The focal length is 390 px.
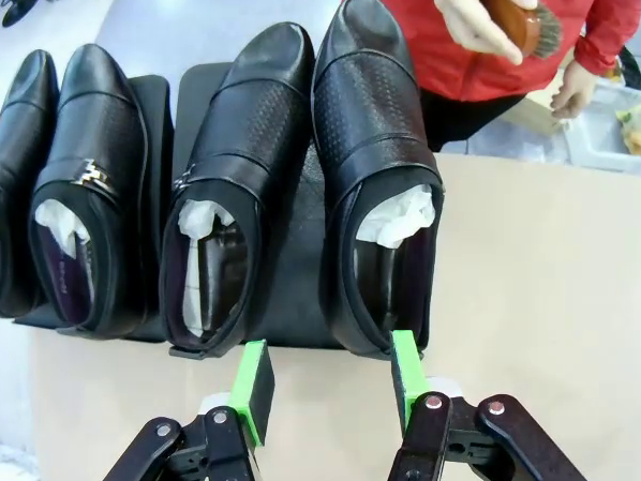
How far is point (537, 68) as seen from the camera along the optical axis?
0.483 m

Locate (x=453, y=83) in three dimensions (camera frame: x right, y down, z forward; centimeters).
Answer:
(20.3, -24.2, 53.9)

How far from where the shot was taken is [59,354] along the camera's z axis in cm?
39.6

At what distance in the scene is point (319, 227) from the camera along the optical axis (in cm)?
32.7

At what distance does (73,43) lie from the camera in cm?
162.2

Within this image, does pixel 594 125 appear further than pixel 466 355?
Yes

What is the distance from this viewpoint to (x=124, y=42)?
1591 millimetres

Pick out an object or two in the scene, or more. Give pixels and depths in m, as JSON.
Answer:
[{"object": "stand", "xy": [293, 255], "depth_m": 0.330}]

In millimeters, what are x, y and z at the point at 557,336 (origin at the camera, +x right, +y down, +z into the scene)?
(270, 109, 376)

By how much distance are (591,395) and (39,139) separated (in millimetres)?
662

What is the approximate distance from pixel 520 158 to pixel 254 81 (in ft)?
4.630

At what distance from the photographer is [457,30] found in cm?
31.3

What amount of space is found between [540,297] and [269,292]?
29.7 cm

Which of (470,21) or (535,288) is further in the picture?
(535,288)

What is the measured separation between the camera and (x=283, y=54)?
285 millimetres

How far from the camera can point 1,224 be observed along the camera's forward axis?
25.6 cm

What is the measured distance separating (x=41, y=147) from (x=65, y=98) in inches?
2.27

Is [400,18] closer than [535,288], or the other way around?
[535,288]
